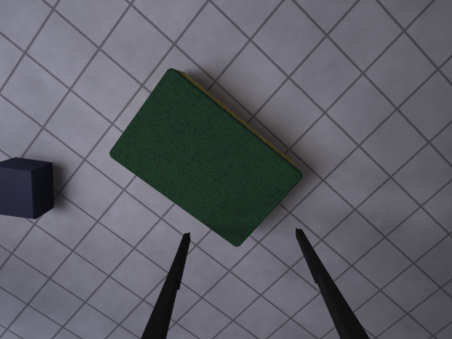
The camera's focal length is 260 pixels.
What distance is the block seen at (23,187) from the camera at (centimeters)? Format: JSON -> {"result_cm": 19.1}
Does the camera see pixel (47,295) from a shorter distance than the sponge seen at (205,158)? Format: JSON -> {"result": false}
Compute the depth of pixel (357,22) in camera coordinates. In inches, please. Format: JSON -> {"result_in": 6.5}
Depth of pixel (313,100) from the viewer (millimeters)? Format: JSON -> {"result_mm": 180}
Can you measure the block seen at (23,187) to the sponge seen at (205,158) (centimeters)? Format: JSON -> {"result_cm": 12.9}
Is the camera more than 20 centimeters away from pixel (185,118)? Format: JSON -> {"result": false}
